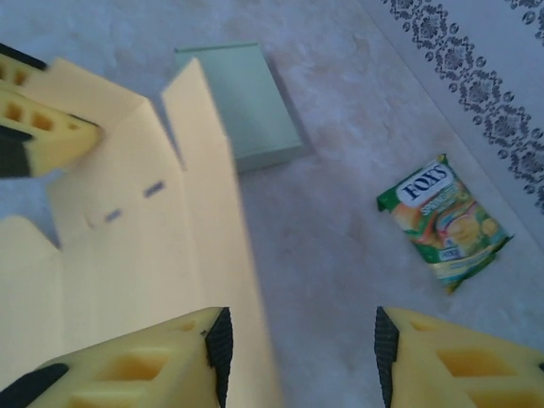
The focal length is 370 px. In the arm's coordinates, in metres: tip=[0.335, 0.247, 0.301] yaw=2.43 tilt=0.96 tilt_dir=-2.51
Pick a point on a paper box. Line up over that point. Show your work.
Paper box: at (154, 251)
Where the gripper would land: (254, 343)
Error right in the picture ≈ -0.047 m
Error up in the picture ≈ 0.048 m
Picture right, in the arm's axes = (cos(yaw), sin(yaw)) = (cos(2.43), sin(2.43)) = (-0.757, 0.653)
Picture up, in the arm's axes = (-sin(yaw), cos(yaw)) = (-0.653, -0.757)
Move = error right * picture right + error up * picture up = -0.047 * (-0.757, 0.653) + 0.048 * (-0.653, -0.757) = (0.004, -0.067) m
Target = tip + move = (0.335, 0.247) + (0.004, -0.067) = (0.339, 0.180) m
Length of the move = sqrt(0.004^2 + (-0.067)^2) = 0.067 m
Lined up already (within 0.02 m)? 0.067 >= 0.02, so no
